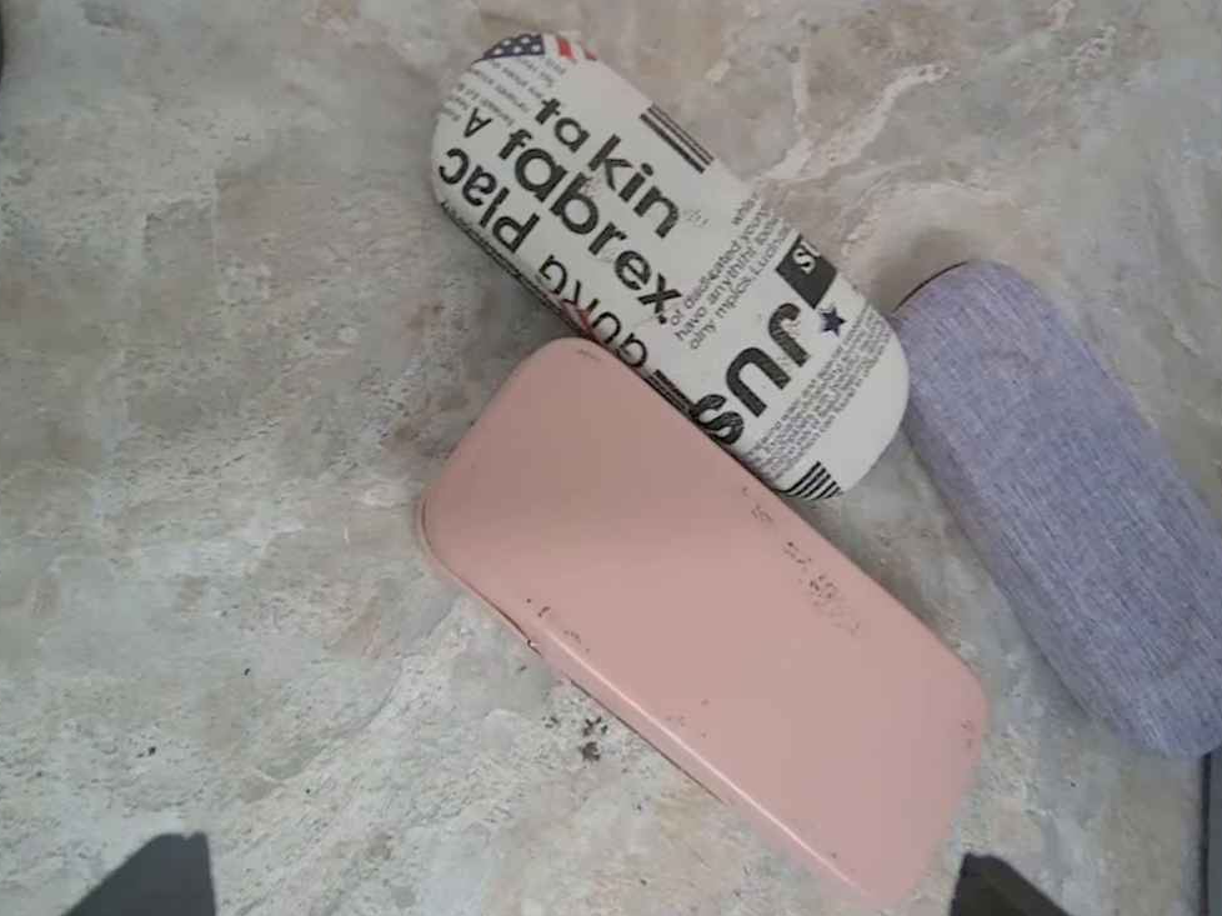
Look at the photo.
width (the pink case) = 6.8cm
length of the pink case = 16.1cm
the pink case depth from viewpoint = 21.4cm
